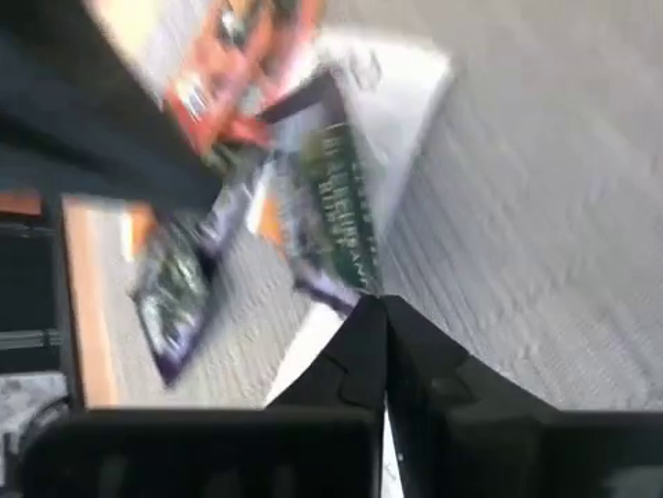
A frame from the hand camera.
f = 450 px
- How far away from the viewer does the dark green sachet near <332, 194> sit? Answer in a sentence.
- The estimated depth of the dark green sachet near <332, 194> from the camera is 12.9 centimetres.
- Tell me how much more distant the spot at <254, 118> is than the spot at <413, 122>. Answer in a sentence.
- Taking the spot at <413, 122> as the reference, the spot at <254, 118> is farther away by 5.5 centimetres.
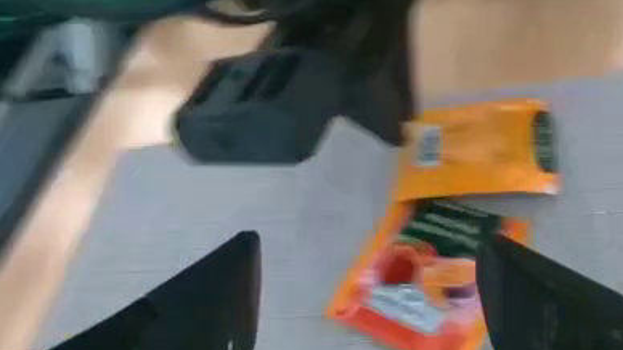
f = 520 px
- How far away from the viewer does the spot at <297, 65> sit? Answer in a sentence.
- The estimated depth of the spot at <297, 65> from the camera is 16.8 centimetres.
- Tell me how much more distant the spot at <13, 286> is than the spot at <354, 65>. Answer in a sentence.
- Taking the spot at <354, 65> as the reference, the spot at <13, 286> is farther away by 12.9 centimetres.
